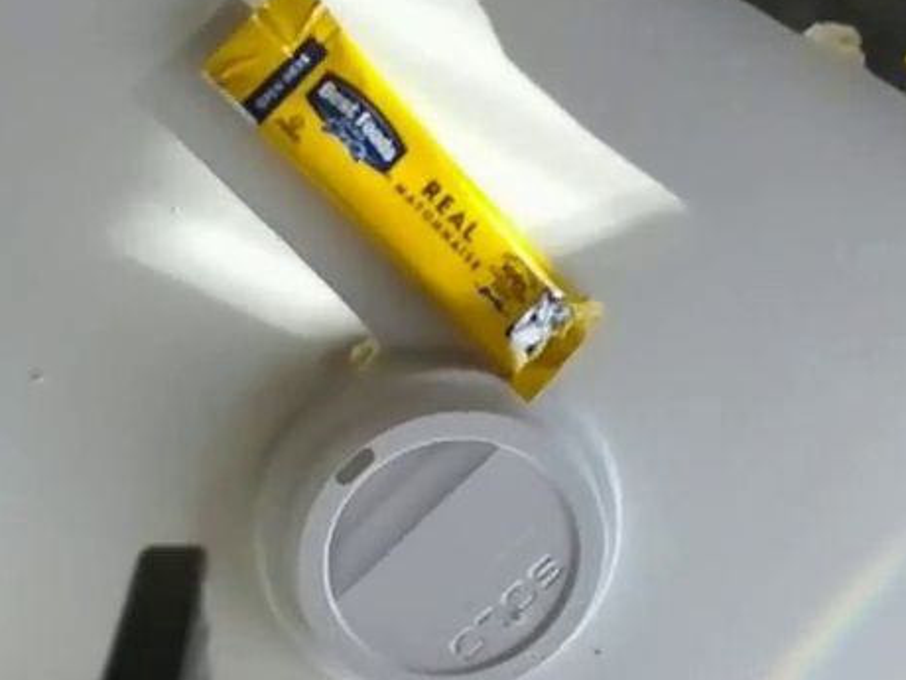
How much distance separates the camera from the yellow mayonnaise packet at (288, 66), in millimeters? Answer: Approx. 311mm
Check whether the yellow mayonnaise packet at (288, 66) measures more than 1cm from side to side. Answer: Yes
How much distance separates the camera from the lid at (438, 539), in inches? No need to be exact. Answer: Approx. 14in
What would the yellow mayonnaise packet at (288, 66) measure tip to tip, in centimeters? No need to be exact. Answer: Approx. 11cm
